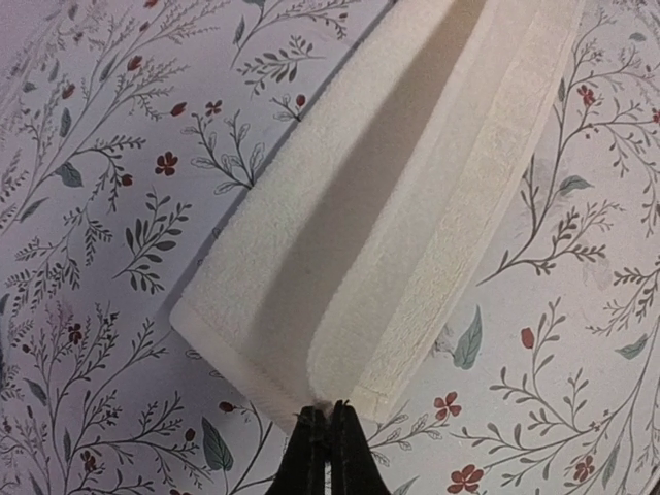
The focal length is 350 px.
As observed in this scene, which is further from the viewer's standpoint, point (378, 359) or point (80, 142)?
point (80, 142)

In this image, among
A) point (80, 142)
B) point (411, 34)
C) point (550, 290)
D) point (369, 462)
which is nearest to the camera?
point (369, 462)

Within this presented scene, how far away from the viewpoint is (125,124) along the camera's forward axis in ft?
0.686

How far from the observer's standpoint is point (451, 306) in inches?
6.50

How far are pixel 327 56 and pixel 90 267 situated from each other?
0.666ft

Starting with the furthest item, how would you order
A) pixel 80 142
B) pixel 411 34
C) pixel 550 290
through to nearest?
1. pixel 80 142
2. pixel 411 34
3. pixel 550 290

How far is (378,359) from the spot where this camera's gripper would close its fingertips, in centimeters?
7.4

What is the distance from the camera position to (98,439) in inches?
6.76

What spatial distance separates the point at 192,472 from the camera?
16.3cm

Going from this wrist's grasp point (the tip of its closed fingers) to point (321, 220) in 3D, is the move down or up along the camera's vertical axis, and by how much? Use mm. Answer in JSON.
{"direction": "up", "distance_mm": 63}

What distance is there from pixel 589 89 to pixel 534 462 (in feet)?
0.772

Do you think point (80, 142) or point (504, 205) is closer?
point (504, 205)

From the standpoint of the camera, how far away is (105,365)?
0.591ft

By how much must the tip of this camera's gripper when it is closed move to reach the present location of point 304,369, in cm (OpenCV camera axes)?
(-1.1, 1.0, 7.1)

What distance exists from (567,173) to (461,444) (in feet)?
0.529

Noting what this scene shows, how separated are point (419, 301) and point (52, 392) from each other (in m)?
0.253

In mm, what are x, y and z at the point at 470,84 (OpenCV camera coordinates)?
(84, -93, 180)

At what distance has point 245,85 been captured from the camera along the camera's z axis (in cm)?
20.2

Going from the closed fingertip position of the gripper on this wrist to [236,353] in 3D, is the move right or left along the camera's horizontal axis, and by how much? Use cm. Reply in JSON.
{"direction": "left", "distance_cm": 4.7}

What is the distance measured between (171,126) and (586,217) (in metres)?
0.258

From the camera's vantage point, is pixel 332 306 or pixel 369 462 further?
pixel 332 306

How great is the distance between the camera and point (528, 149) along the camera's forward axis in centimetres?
17.4

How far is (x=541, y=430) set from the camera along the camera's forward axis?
146 mm

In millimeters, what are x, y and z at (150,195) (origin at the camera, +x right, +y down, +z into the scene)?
(-108, -29, 196)

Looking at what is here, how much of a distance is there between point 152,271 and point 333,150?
4.88 inches

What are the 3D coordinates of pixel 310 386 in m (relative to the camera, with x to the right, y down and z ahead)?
(-0.008, 0.070, 0.163)

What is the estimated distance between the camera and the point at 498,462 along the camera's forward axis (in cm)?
14.6
